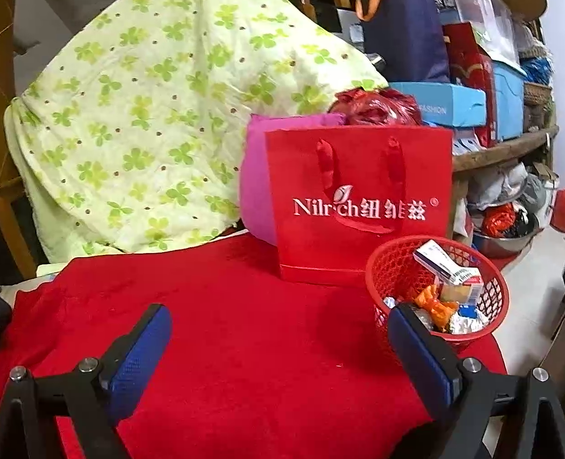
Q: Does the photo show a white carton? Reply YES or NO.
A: YES
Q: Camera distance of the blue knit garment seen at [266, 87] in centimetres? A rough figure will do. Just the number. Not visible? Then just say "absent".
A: absent
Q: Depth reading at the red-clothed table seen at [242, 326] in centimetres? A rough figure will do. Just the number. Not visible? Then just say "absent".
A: 52
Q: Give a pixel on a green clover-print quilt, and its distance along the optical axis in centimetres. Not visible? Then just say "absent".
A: [169, 109], 99 centimetres
